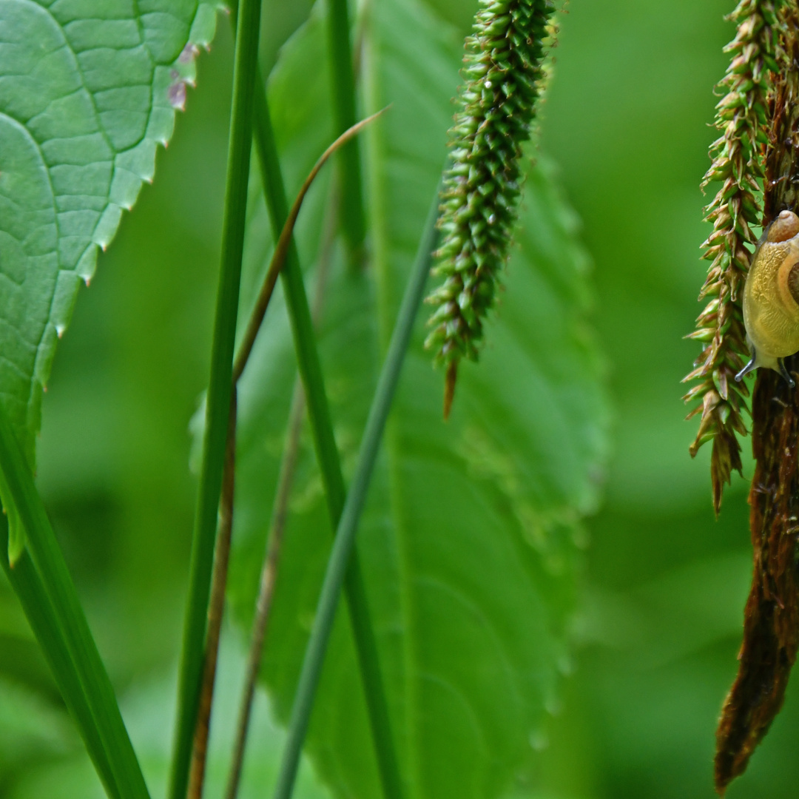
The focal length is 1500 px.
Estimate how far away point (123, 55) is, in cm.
12.3
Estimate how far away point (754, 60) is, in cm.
10.7
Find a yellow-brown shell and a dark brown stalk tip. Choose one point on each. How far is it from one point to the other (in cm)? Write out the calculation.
Yellow-brown shell: at (784, 289), depth ≈ 12.0 cm
Dark brown stalk tip: at (769, 570), depth ≈ 11.4 cm
Difference in the image plane ≈ 2.2 cm
Depth difference = 12.0 − 11.4 = 0.6 cm
Straight-line distance = √(difference in the image plane² + depth difference²) = √(2.2² + 0.6²) = 2.3 cm
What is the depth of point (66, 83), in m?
0.120
